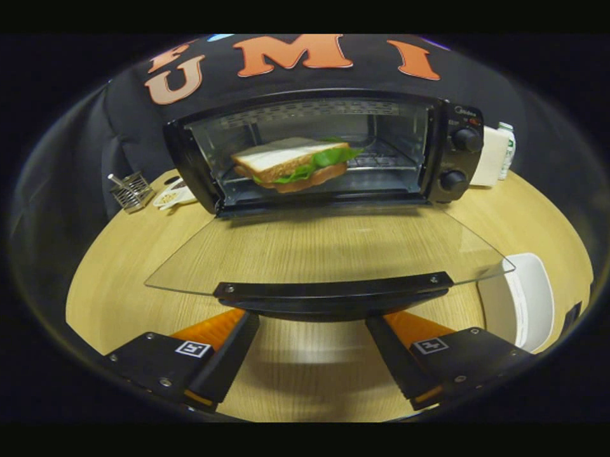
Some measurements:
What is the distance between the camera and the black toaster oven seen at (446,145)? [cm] 16.7
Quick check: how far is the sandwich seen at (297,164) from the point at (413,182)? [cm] 15.2
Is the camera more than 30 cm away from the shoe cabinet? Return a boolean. Not in the image.
